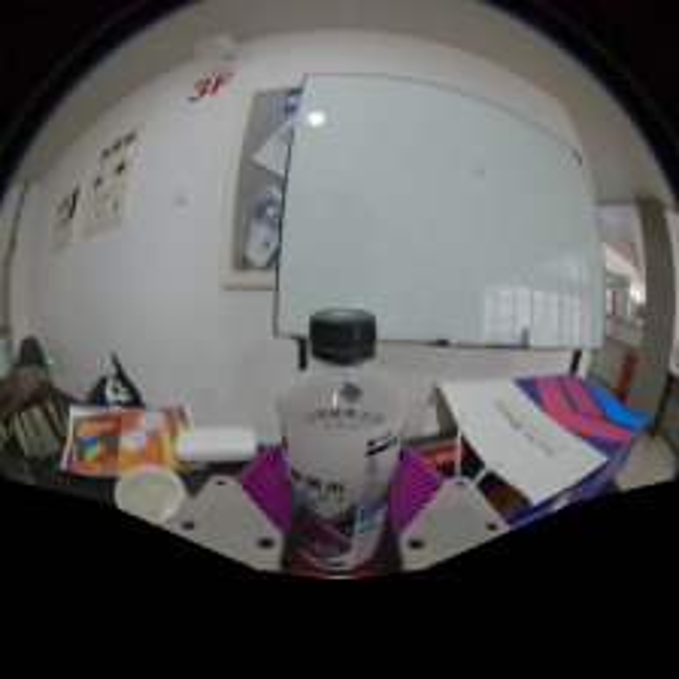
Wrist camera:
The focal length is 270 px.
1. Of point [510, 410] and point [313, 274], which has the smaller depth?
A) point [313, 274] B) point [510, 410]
B)
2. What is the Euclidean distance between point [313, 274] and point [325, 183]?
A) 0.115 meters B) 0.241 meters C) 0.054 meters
B)
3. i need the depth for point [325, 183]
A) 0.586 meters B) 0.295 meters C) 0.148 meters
A)
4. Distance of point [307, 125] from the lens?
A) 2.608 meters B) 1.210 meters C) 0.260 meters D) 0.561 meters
D)
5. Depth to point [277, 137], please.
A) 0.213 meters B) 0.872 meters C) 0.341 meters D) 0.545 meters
B)
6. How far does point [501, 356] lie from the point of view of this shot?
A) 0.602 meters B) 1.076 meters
B)
